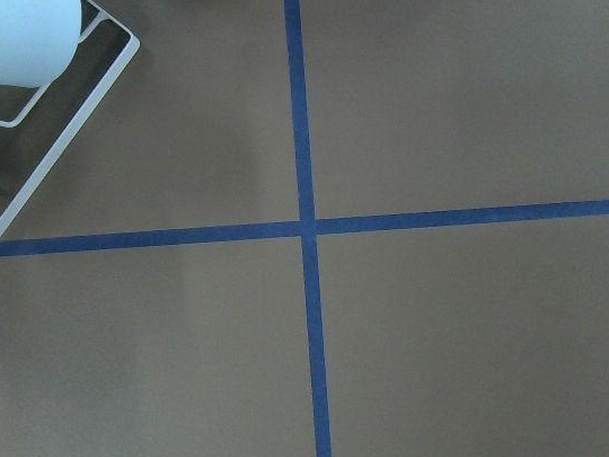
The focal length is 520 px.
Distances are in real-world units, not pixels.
1. Determine the distance from the point at (x=391, y=223) to the point at (x=527, y=89). Roughly is fine. Write numbers in words.
Twelve centimetres
2. i need the depth for the point at (x=527, y=89)
Roughly is fine. Write numbers in words.
Thirty-three centimetres
3. How far off is the point at (x=10, y=439) from the point at (x=424, y=95)? Roughly is fine. Write numbers in words.
Thirty-five centimetres
4. Could you work out the distance between the point at (x=403, y=278) and the point at (x=201, y=304)? Roughly is fine. Write numbers in words.
Thirteen centimetres
5. From the camera's point of view, is the point at (x=10, y=439) more than 81 centimetres away? Write 1 for yes and 0 for no.
0
